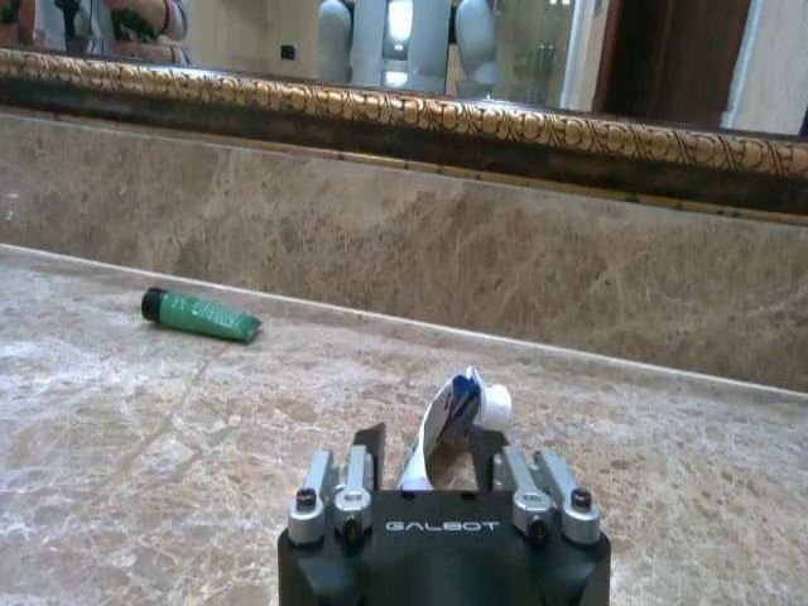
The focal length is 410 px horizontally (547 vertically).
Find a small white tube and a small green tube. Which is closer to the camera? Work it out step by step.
Small white tube: at (445, 426), depth ≈ 27.4 cm
Small green tube: at (203, 314), depth ≈ 36.7 cm
Depths: 27.4 < 36.7
Closer: small white tube
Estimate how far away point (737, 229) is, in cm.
38.9
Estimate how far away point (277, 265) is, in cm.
47.0
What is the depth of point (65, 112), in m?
0.481
